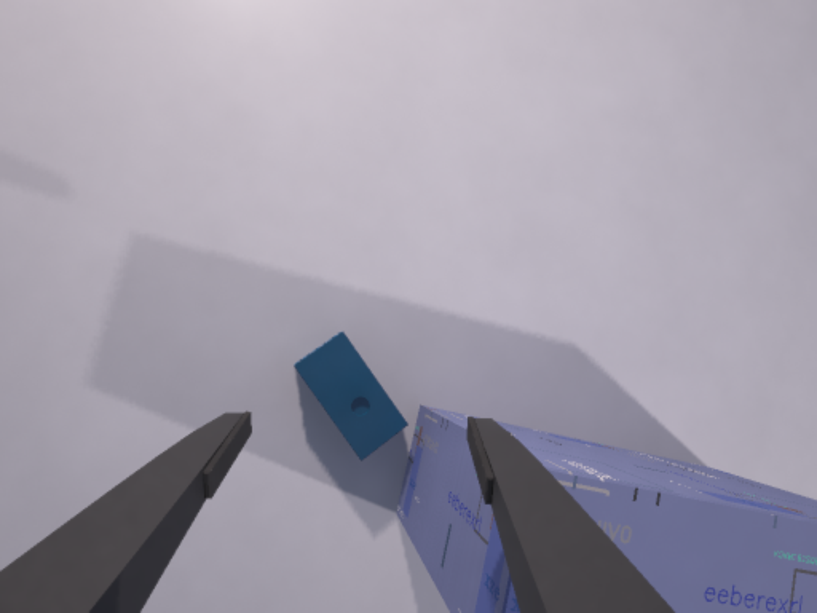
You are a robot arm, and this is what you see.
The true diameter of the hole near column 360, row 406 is 0.011 m.
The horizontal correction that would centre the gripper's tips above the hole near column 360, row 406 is 0.019 m.
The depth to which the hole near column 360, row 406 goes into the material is 0.003 m.
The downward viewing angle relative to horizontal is 77°.
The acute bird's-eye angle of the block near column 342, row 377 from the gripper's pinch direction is 53°.
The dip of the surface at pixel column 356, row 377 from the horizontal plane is 0°.
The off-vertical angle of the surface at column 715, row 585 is 90°.
